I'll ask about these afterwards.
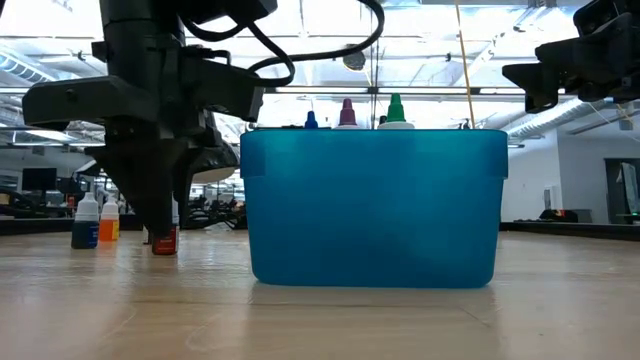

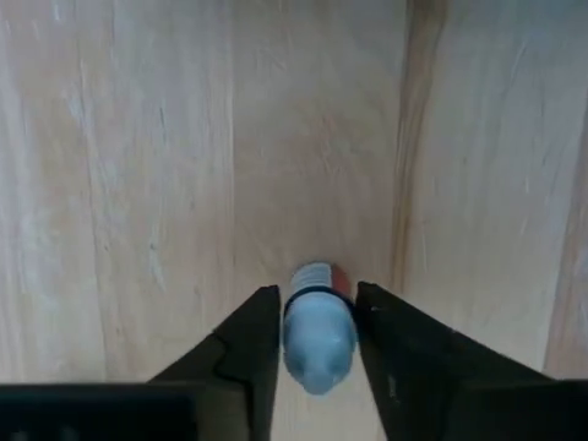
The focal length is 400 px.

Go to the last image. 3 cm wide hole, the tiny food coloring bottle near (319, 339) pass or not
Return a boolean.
True
